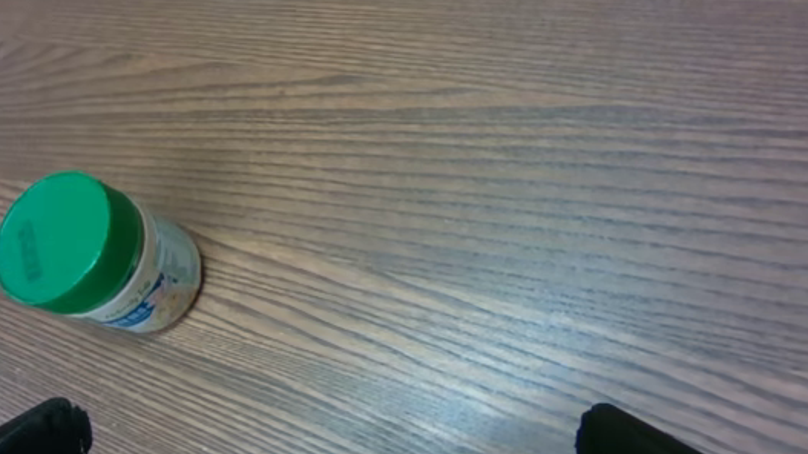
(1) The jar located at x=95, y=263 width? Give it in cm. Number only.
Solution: 6.1
